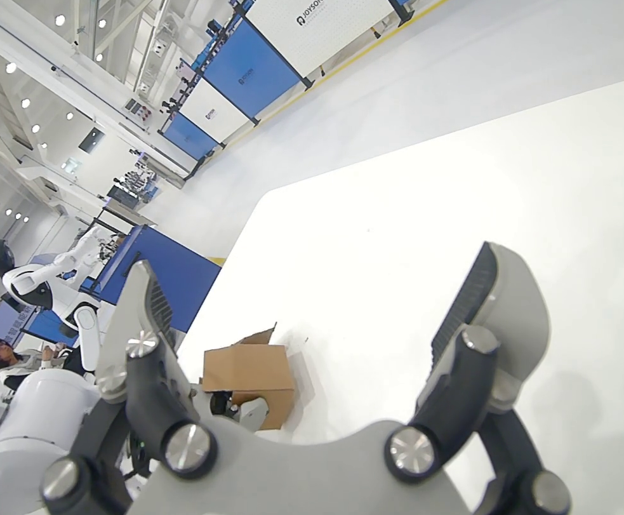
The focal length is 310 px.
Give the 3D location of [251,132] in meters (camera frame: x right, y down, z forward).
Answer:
(-0.922, -2.034, 4.827)

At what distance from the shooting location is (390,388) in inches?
14.09

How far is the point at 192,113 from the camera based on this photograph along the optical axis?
5.021 m

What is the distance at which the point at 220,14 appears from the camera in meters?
4.909

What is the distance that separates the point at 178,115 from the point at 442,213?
5.817m

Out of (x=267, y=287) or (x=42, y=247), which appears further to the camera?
(x=42, y=247)

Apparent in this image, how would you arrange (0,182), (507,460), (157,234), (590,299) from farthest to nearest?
(0,182) → (157,234) → (590,299) → (507,460)

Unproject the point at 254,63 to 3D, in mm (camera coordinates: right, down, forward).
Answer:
(-738, -2621, 3928)

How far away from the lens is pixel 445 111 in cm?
169.7

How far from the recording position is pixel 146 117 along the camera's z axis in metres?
5.334

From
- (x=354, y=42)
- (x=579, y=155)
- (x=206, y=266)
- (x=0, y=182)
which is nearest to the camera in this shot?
(x=579, y=155)

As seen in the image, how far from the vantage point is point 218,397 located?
0.382 m

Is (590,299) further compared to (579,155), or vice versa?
(579,155)

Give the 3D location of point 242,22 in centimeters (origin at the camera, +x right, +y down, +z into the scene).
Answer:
(-79.9, -282.0, 343.1)

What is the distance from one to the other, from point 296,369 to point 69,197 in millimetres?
7290

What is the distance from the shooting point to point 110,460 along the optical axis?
70mm

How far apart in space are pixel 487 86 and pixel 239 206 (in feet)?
8.089

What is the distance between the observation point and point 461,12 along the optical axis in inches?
86.09

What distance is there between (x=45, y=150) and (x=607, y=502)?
793.2 centimetres

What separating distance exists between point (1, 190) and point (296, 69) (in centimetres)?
629.0

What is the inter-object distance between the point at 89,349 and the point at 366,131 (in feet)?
9.022

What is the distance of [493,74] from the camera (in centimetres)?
159.1

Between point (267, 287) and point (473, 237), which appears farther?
point (267, 287)
